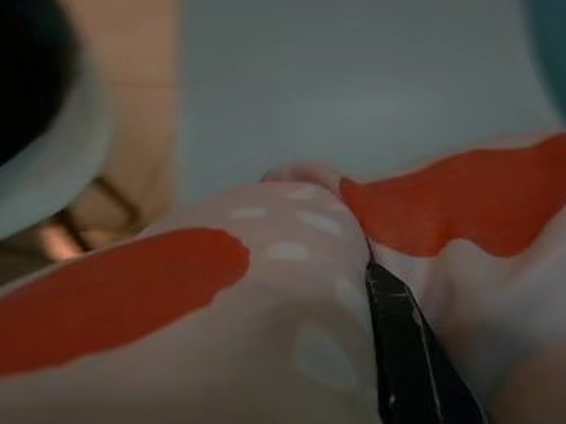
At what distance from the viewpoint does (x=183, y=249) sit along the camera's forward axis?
0.273 feet

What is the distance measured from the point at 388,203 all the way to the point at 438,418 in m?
0.054

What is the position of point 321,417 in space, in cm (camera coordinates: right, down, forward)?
(0.4, 2.3, 6.6)

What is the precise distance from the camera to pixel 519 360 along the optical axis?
8.2 centimetres

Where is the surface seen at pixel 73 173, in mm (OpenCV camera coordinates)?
(-253, -47, 731)

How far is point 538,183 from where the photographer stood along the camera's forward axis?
0.108m

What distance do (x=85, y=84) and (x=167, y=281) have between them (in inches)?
31.32

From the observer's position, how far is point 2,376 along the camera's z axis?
0.221 feet

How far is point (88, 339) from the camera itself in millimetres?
73

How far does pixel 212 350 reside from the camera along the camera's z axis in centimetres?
7.1

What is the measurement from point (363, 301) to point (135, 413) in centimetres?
3.4

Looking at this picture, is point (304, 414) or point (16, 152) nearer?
point (304, 414)

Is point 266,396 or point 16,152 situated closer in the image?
point 266,396

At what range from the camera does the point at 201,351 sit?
0.233ft

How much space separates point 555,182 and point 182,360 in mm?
75

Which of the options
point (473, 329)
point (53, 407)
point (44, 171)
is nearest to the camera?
point (53, 407)

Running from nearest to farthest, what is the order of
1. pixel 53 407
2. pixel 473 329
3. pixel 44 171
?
pixel 53 407 < pixel 473 329 < pixel 44 171

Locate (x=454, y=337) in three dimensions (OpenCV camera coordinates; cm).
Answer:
(2.7, 2.0, 9.3)

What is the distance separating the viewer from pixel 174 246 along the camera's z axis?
0.276ft

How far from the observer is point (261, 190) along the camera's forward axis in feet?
0.372

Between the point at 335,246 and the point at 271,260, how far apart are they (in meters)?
0.017

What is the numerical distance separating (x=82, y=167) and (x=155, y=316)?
27.76 inches

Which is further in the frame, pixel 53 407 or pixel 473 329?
pixel 473 329
